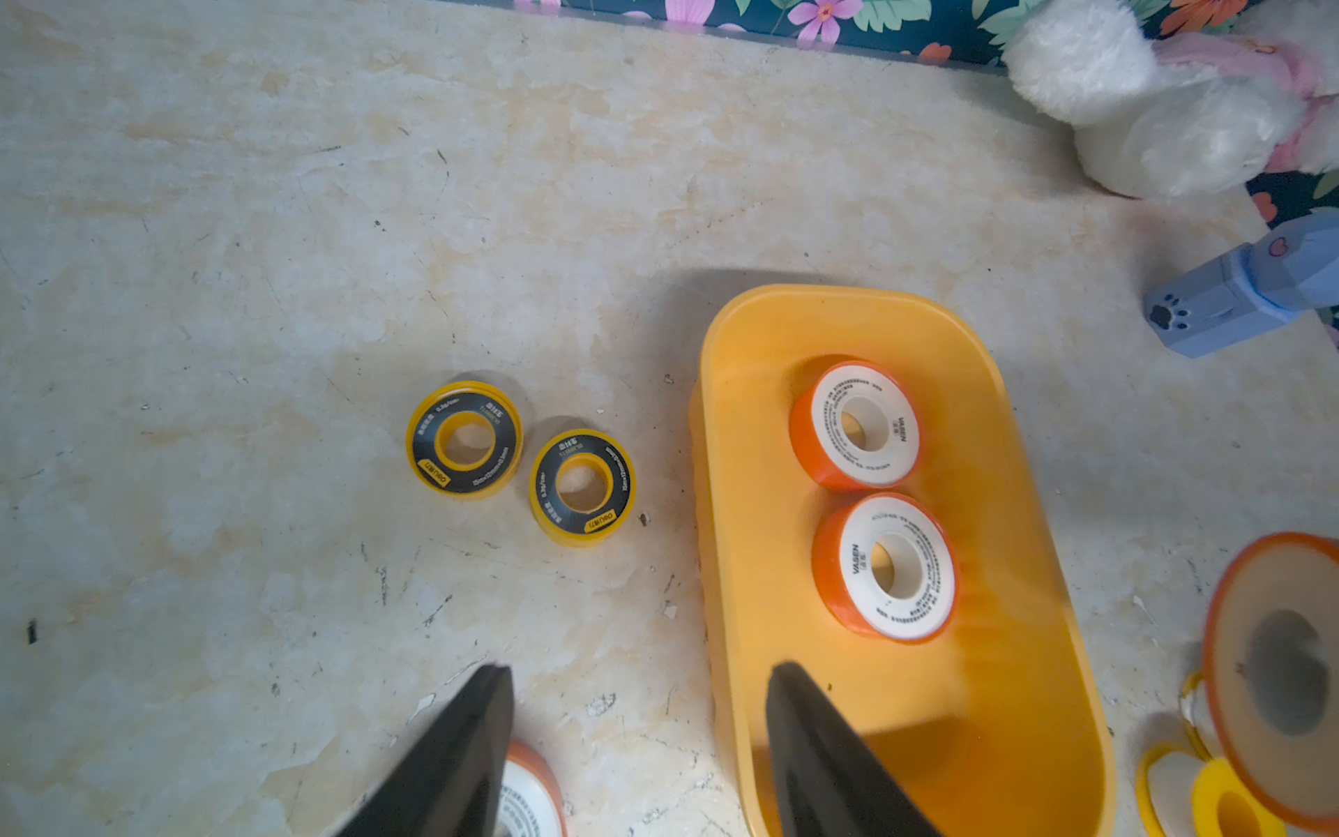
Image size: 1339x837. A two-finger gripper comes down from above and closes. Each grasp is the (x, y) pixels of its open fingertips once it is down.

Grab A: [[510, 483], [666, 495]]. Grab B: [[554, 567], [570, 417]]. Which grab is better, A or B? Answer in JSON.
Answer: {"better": "B", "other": "blocked"}

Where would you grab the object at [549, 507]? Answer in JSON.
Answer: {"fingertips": [[585, 411], [595, 576]]}

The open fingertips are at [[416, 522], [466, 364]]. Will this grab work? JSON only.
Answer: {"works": true}

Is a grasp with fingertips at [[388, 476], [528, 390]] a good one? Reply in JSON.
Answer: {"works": true}

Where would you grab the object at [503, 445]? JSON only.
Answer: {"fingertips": [[400, 489], [535, 405]]}

